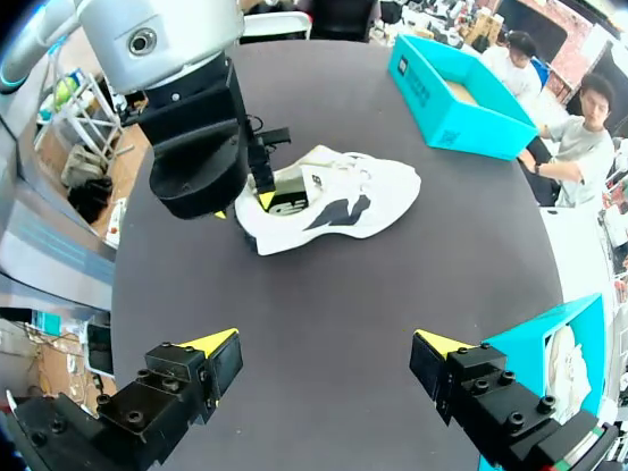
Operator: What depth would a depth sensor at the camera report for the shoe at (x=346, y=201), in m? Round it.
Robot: 0.30 metres
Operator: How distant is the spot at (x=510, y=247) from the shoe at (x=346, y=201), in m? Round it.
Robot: 0.38 metres
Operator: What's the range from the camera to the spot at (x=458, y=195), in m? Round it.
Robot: 0.41 metres
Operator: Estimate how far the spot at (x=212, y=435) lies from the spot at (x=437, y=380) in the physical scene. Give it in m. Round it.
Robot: 0.35 metres
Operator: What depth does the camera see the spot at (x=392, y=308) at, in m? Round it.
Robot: 0.33 metres
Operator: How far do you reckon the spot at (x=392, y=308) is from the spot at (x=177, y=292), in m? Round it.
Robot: 0.33 metres
